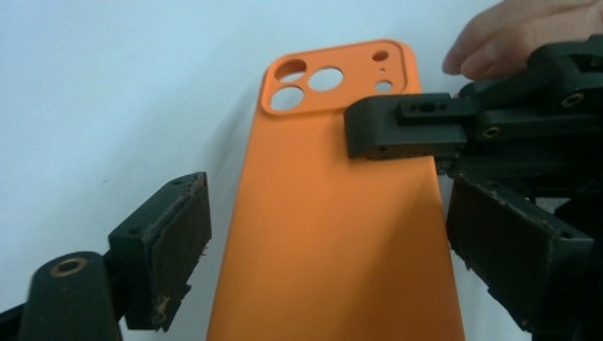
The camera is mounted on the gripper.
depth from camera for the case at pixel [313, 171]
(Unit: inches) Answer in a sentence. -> In this image, the depth of the case at pixel [313, 171] is roughly 4.5 in.
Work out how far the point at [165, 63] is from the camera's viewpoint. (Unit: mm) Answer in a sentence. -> The estimated depth of the point at [165, 63] from the camera is 214 mm.
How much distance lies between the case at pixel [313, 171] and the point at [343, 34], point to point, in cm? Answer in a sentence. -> The case at pixel [313, 171] and the point at [343, 34] sit about 20.0 cm from each other.
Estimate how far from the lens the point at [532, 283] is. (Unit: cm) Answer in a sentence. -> From the lens, the point at [532, 283] is about 6.3 cm away.
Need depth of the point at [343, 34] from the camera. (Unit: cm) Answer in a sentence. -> Relative to the camera, the point at [343, 34] sits at a depth of 27.1 cm.
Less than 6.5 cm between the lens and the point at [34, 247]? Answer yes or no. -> No
